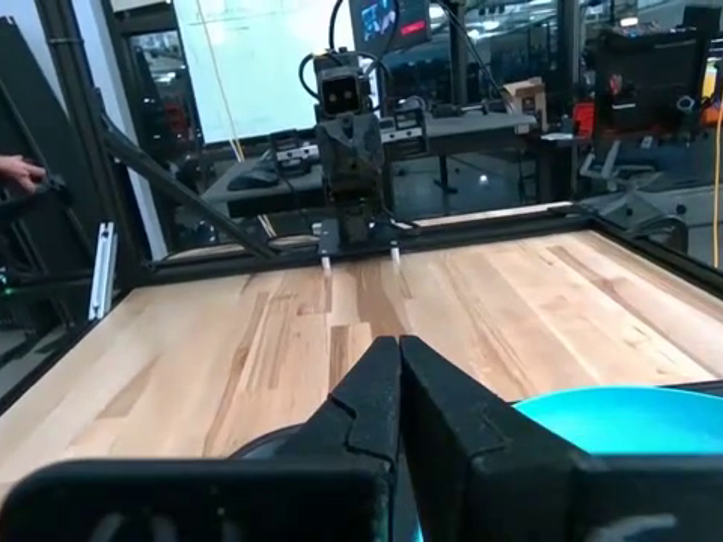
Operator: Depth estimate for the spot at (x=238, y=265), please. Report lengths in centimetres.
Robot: 76.3 cm.
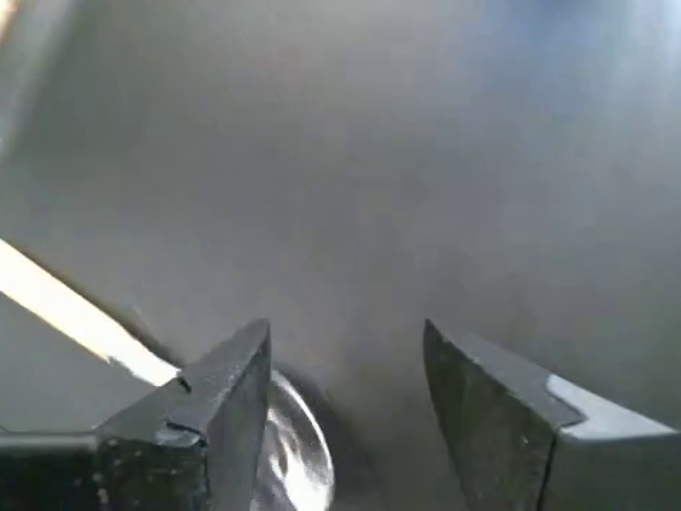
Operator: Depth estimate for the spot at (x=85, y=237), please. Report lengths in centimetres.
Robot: 20.4 cm.
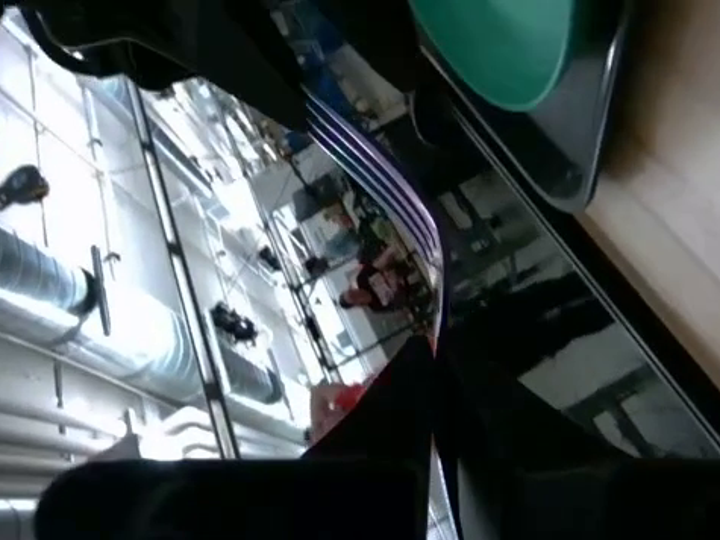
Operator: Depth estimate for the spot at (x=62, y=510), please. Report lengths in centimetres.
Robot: 3.7 cm.
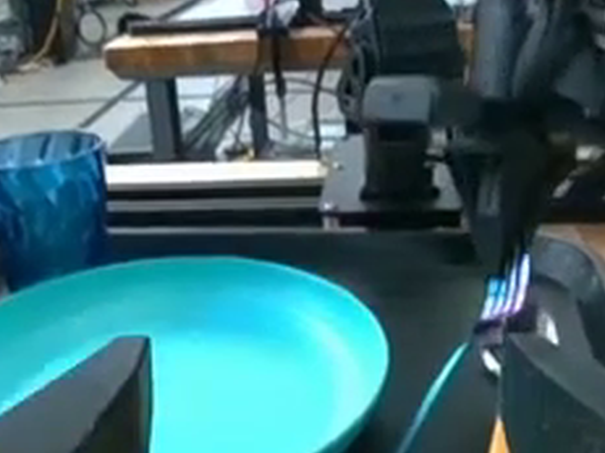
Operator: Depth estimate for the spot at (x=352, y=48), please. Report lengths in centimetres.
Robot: 66.9 cm.
